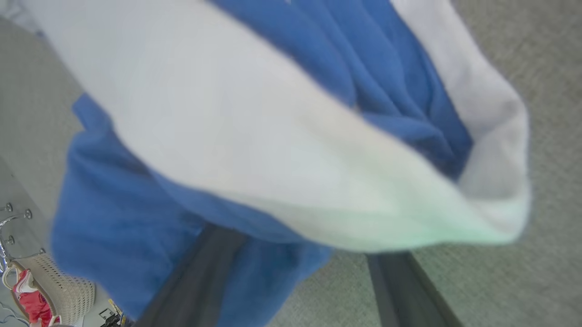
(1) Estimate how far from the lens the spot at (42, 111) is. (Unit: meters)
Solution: 0.134
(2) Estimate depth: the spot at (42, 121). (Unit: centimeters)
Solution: 13.7
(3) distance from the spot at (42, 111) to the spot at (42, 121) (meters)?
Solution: 0.007
